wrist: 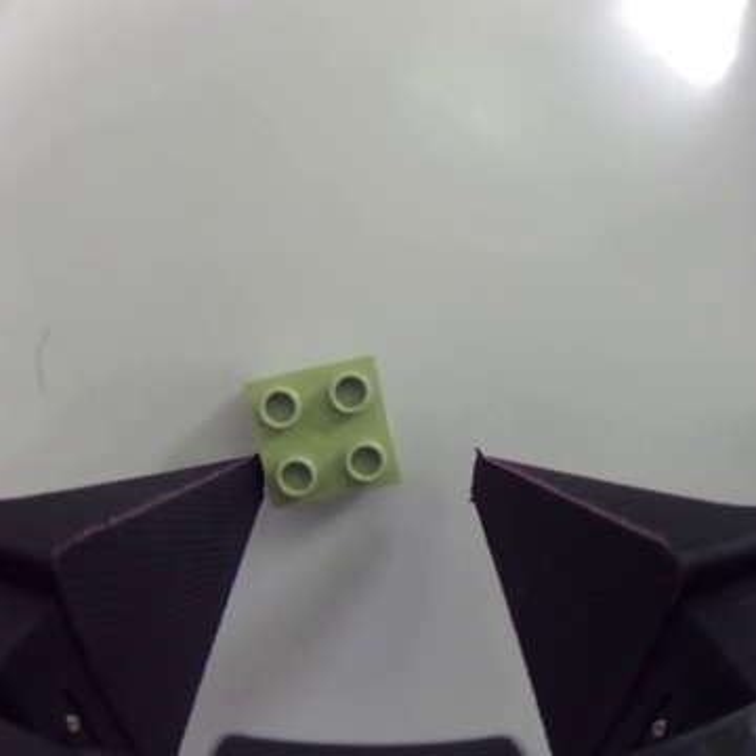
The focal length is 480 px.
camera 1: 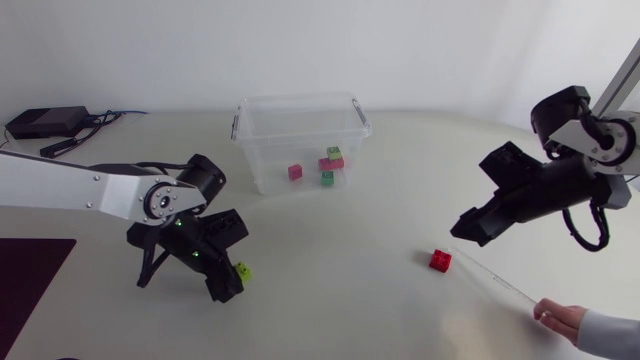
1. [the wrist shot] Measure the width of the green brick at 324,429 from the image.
1.3 inches.
